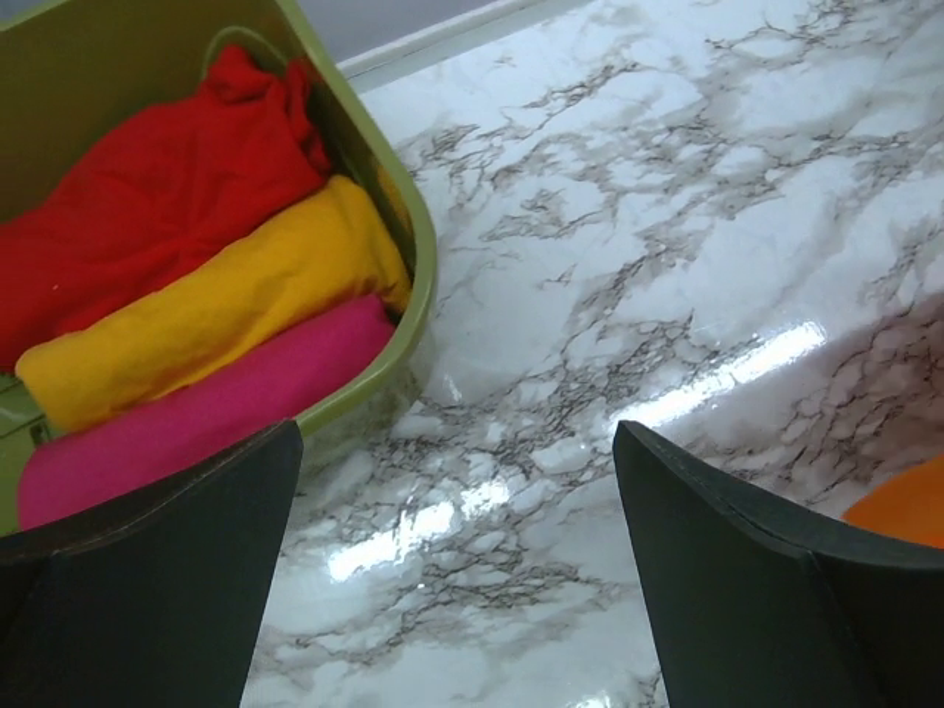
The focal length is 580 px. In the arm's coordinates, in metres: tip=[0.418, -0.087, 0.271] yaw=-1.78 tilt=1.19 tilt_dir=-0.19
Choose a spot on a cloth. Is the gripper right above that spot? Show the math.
Cloth: pixel (86, 468)
Going straight down, the gripper lands at: (487, 504)
Offset right in the picture: about -0.224 m
Offset up in the picture: about 0.015 m
Picture right, in the arm's axes = (cos(yaw), sin(yaw)) = (cos(-1.78), sin(-1.78)) = (-0.208, -0.978)
Picture up, in the arm's axes = (-sin(yaw), cos(yaw)) = (0.978, -0.208)
Move = offset right * picture right + offset up * picture up = -0.224 * (-0.208, -0.978) + 0.015 * (0.978, -0.208) = (0.061, 0.216) m
New position = tip + move = (0.418, -0.087) + (0.061, 0.216) = (0.479, 0.129) m
Distance to move = sqrt(0.061^2 + 0.216^2) = 0.224 m
Lined up (within 0.02 m)? 0.224 >= 0.02, so no
